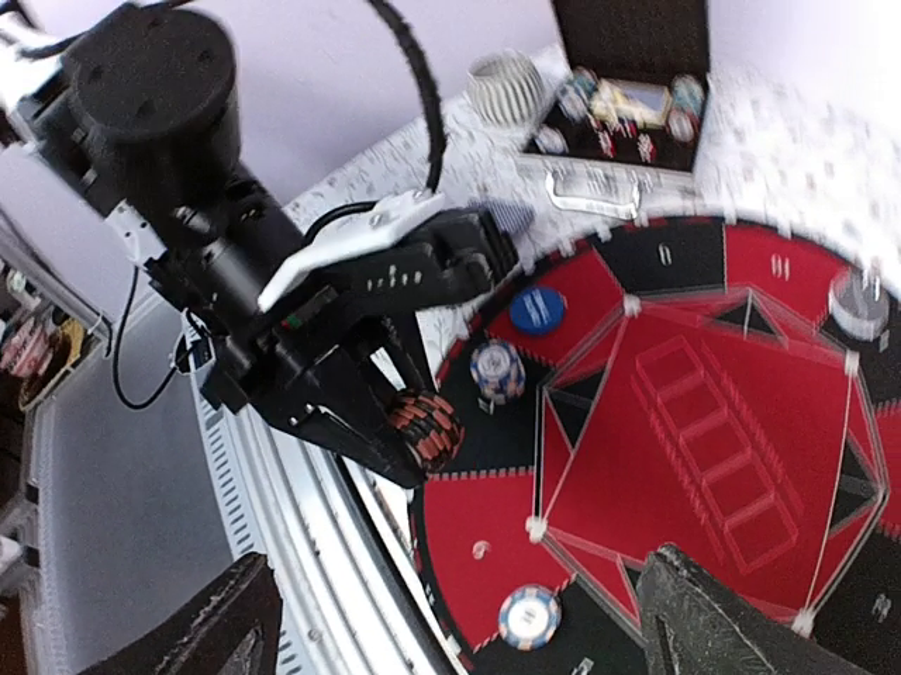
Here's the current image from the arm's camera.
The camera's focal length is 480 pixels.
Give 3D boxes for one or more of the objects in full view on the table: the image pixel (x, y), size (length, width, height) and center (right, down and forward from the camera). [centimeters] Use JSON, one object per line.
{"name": "blue and white spool", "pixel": [497, 369], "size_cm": [4.5, 4.1, 2.3], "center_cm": [4.1, 2.9, 39.1]}

